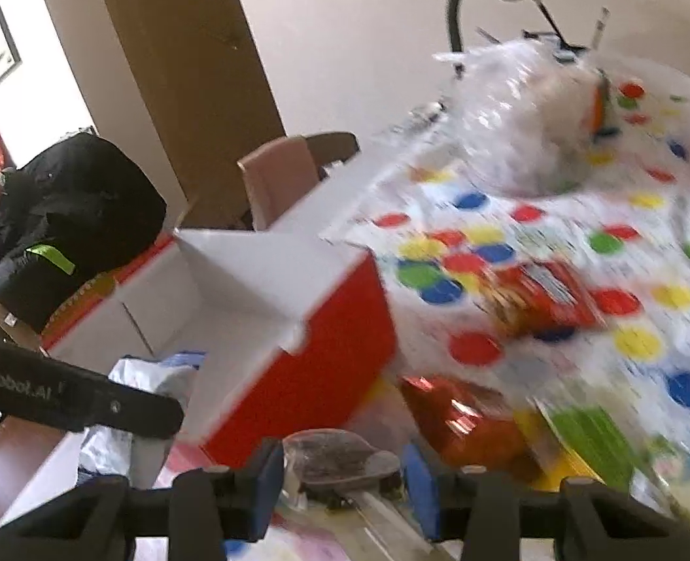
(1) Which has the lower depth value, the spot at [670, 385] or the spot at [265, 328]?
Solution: The spot at [670, 385].
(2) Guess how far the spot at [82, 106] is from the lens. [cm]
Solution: 180.6 centimeters.
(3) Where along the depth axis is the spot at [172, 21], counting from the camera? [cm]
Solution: 212.4 centimeters.
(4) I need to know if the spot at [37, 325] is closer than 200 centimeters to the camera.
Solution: Yes.
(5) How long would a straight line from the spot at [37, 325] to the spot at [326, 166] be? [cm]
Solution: 127.4 centimeters.
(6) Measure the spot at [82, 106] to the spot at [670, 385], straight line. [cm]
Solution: 220.9 centimeters.
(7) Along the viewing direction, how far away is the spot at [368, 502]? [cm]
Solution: 12.7 centimeters.
